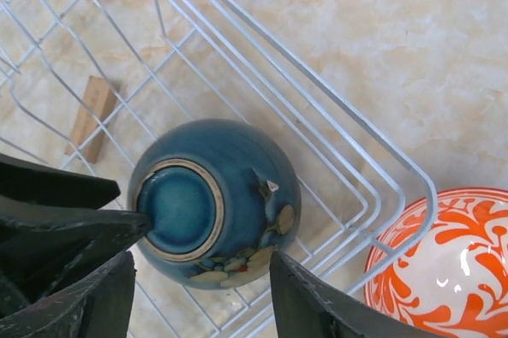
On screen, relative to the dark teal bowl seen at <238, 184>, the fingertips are lower.
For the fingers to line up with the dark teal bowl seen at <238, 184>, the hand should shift 1.9cm right.
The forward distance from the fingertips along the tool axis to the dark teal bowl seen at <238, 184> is 6.5cm.
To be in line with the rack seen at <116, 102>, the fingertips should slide 8.2cm left.
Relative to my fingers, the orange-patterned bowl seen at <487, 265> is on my right.
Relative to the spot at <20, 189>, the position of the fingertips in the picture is lower.
